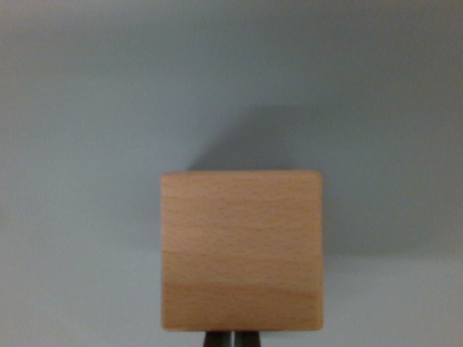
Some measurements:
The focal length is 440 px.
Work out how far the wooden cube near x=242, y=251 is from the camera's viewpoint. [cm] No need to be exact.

11 cm

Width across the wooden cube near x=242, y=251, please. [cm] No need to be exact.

4 cm

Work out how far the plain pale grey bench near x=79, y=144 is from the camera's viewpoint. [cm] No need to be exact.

16 cm

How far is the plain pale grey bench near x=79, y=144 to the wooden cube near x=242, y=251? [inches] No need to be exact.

3 in

